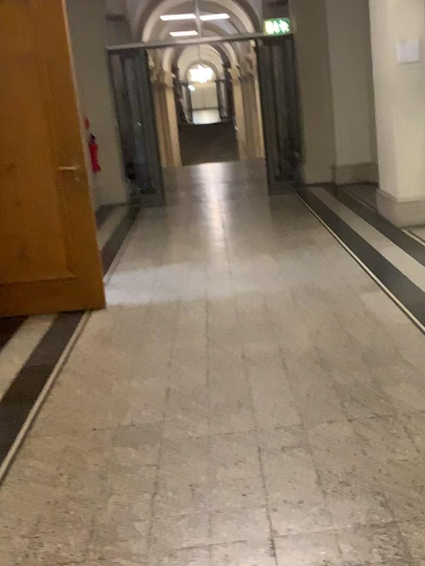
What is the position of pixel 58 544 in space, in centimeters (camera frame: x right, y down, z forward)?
(-50, 86, 265)

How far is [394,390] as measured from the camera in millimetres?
3581

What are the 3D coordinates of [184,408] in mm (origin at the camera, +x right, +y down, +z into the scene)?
(-128, 578, 3643)

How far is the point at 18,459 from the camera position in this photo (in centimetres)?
330

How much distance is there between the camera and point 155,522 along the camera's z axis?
8.86 ft

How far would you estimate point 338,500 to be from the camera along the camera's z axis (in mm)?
2698

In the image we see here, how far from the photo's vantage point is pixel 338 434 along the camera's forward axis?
3196 mm

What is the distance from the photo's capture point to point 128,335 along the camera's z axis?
15.8ft

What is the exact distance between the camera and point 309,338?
4417 mm

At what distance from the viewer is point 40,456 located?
130 inches

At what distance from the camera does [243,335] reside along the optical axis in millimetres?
4605
